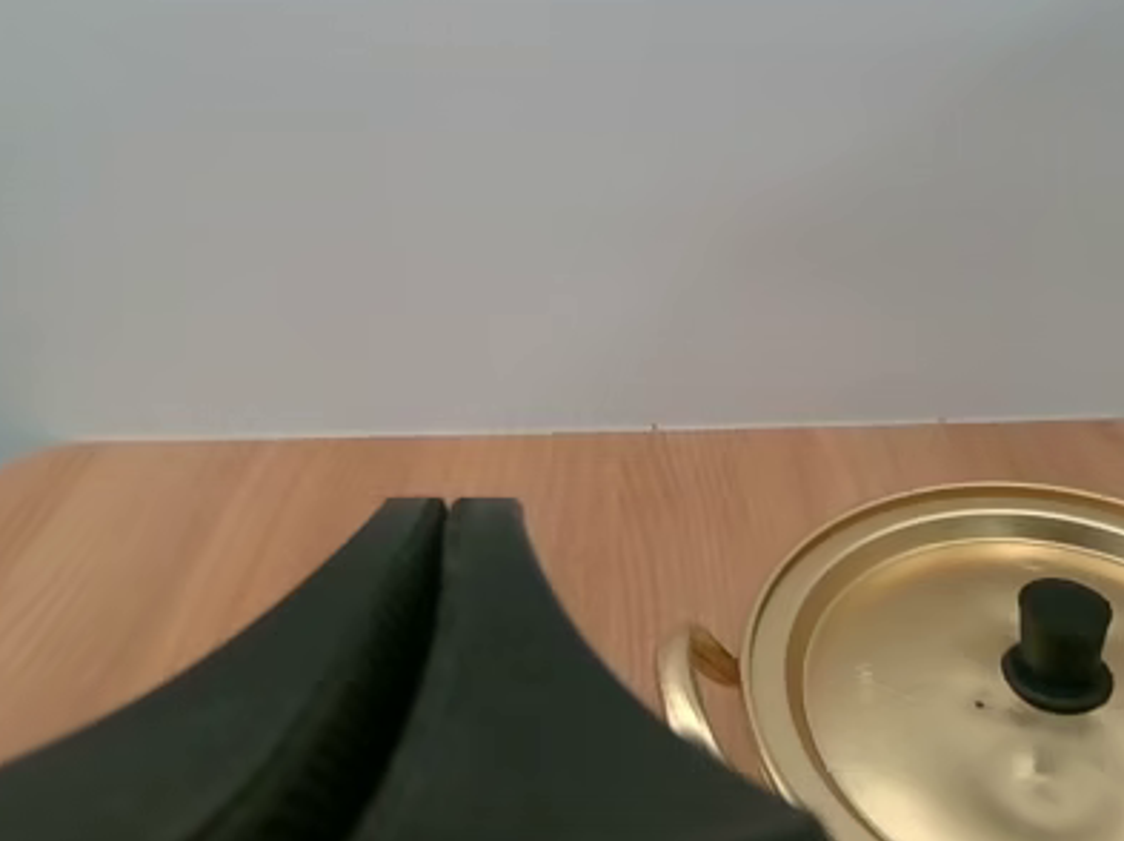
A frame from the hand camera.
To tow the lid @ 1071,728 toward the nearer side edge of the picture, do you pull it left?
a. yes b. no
b
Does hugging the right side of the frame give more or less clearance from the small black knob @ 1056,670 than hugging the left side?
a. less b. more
a
